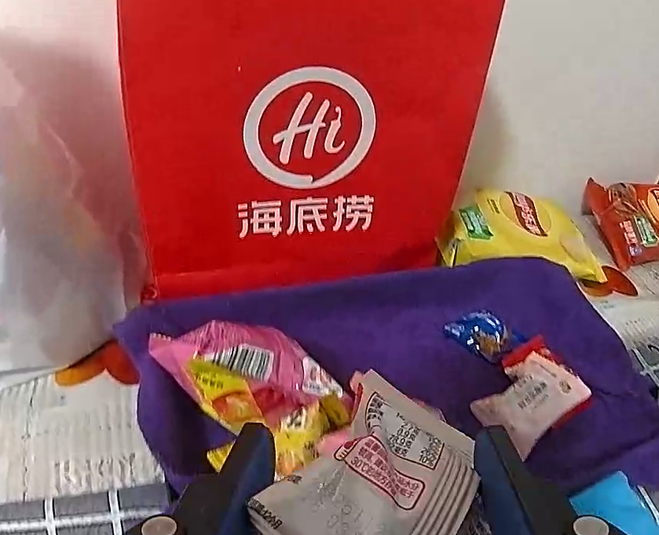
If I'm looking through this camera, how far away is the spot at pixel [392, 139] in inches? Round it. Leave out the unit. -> 12
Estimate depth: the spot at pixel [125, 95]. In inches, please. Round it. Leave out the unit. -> 10
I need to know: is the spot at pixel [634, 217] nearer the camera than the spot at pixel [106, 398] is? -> No
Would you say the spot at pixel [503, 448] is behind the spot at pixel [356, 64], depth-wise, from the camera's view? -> No
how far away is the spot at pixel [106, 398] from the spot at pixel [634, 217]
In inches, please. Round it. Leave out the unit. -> 23
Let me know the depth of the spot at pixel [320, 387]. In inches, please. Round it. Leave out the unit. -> 11
